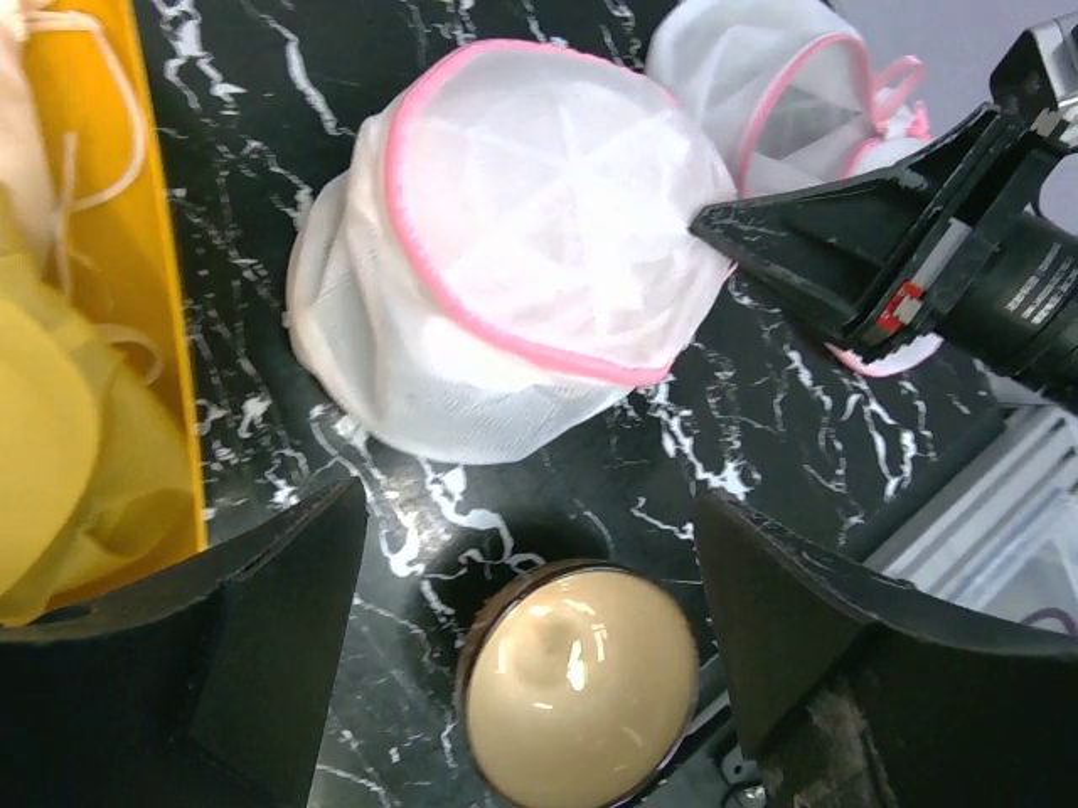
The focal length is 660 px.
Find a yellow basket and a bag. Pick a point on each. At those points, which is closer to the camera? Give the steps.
Yellow basket: at (128, 287), depth ≈ 30.3 cm
Bag: at (499, 270), depth ≈ 26.5 cm
Comparison: 26.5 < 30.3
Closer: bag
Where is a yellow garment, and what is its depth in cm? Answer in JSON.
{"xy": [95, 475], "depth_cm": 26.4}
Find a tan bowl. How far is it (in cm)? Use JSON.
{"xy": [578, 669], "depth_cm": 38.1}
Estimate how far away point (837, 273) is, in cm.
27.5
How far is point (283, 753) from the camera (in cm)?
10.4
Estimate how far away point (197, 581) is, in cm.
8.5
